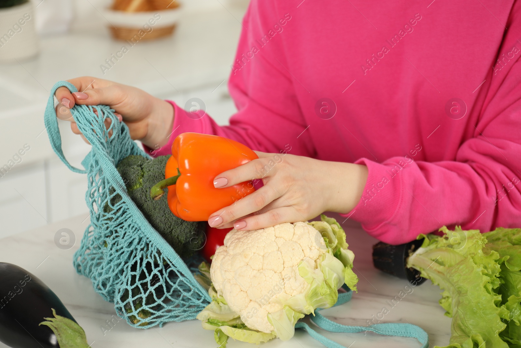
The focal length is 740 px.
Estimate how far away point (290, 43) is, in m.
1.272
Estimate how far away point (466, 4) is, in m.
1.097
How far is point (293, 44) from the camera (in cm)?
127.3
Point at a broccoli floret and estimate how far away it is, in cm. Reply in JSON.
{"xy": [159, 208], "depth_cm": 99.7}
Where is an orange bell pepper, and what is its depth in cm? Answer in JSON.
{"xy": [202, 174], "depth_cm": 97.2}
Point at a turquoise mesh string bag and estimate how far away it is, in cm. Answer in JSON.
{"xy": [124, 229], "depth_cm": 98.0}
